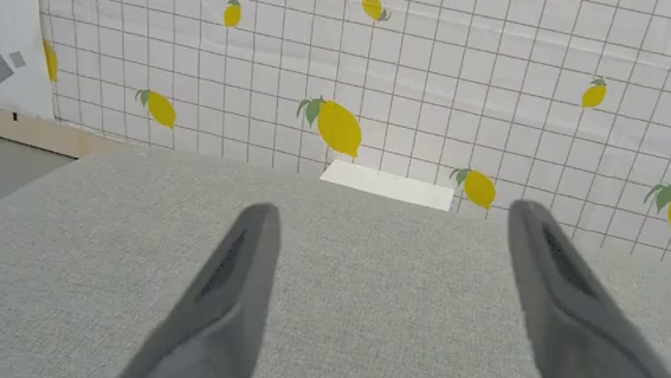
What's the depth of the point at (224, 102) in this frame? The camera's distance to the point at (224, 102) comes out to 106.4 centimetres.
Guess how far the point at (64, 146) is from the lens. From the lens, the point at (64, 146) is about 122.1 centimetres away.
Checking: how far is the point at (505, 19) from my camera right now? The point at (505, 19) lies at roughly 86.1 centimetres from the camera.
Which one's nearer, the point at (580, 364) or the point at (89, 74)? Out of the point at (580, 364) and the point at (89, 74), closest to the camera is the point at (580, 364).
